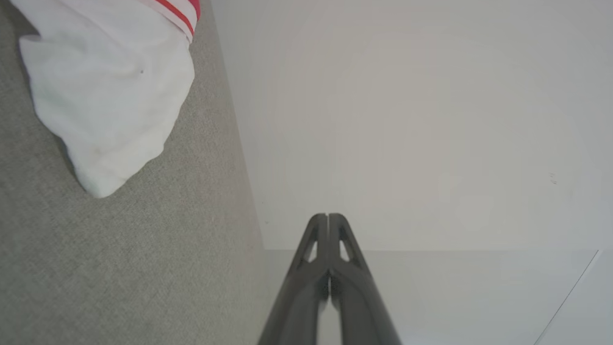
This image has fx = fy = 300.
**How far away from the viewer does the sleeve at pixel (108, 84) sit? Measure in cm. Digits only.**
16.4

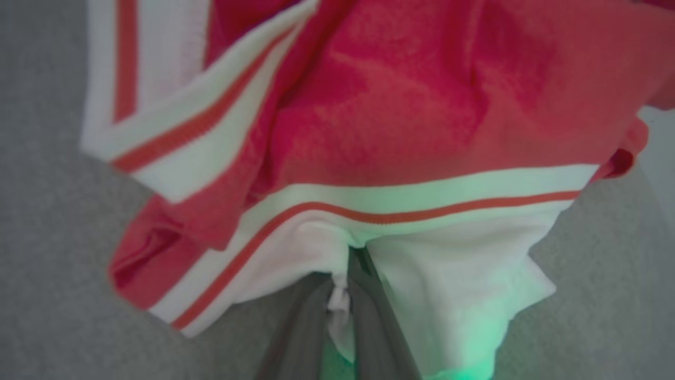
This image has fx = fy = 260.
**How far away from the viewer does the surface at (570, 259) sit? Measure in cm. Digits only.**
11.6

